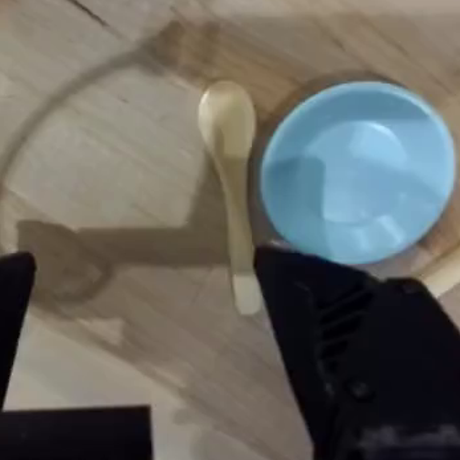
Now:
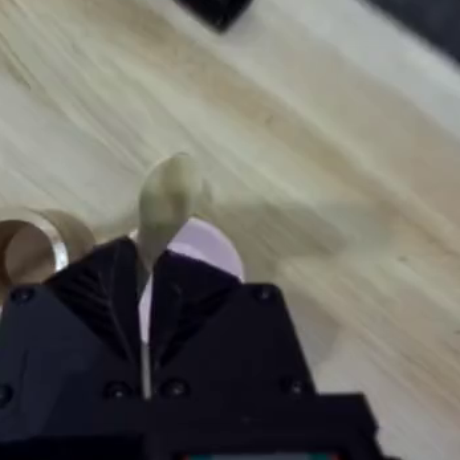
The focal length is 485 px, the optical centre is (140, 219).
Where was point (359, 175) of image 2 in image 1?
out of view
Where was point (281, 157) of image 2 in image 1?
out of view
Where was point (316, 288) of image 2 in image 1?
out of view
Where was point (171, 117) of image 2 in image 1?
out of view
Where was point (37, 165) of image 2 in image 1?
out of view
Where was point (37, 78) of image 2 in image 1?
out of view
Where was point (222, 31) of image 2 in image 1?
out of view
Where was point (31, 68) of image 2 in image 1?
out of view
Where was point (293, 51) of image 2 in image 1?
out of view
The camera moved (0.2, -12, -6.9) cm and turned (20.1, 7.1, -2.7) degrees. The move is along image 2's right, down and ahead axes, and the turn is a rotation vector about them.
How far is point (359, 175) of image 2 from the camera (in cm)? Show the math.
Same point in image 1: out of view, so can't triangulate
Estimated depth ≈ 30.2 cm
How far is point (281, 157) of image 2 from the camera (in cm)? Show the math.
Same point in image 1: out of view, so can't triangulate
Estimated depth ≈ 30.3 cm
